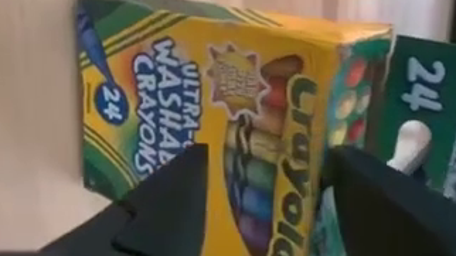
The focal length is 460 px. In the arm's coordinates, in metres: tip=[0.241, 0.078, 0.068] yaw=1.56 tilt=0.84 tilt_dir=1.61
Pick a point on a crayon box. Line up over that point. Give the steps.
Crayon box: at (247, 81)
Going straight down, the gripper lands at: (280, 161)
Gap right in the picture ~ 0.000 m
Gap up in the picture ~ 0.018 m
Picture right, in the arm's axes = (cos(yaw), sin(yaw)) = (cos(1.56), sin(1.56)) = (0.011, 1.000)
Picture up, in the arm's axes = (-sin(yaw), cos(yaw)) = (-1.000, 0.011)
Move = gap right * picture right + gap up * picture up = 0.000 * (0.011, 1.000) + 0.018 * (-1.000, 0.011) = (-0.018, 0.000) m
Target = tip + move = (0.241, 0.078) + (-0.018, 0.000) = (0.223, 0.078) m
Distance to move = sqrt((-0.018)**2 + 0.000**2) = 0.018 m
Already lined up (within 0.02 m)? 0.018 < 0.02, so yes
